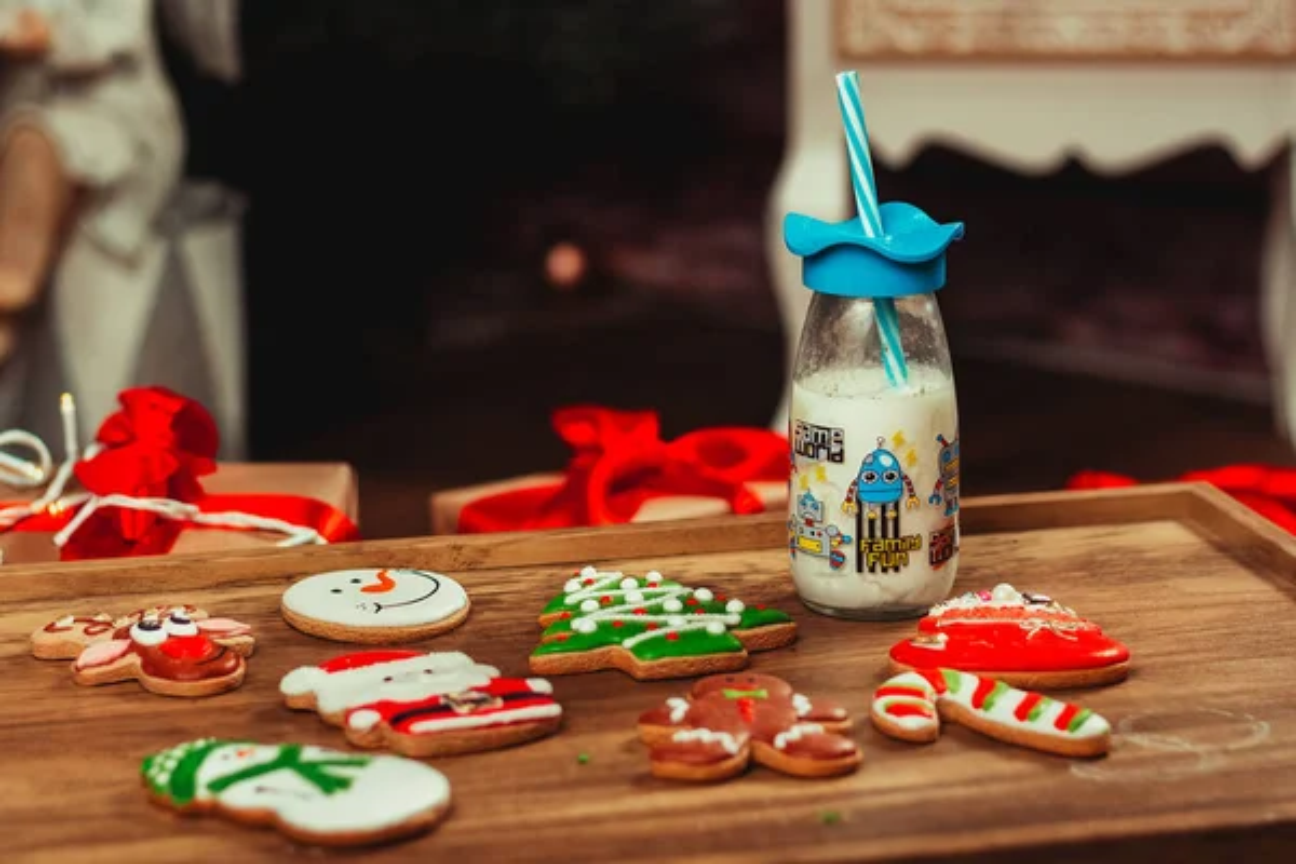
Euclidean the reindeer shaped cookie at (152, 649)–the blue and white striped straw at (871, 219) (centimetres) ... 26.3
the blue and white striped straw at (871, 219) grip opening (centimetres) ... 0.6
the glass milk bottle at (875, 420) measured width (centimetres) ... 5.4
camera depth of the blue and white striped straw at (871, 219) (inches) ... 33.6
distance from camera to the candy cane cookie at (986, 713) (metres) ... 0.789
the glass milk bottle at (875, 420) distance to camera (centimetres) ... 85.0
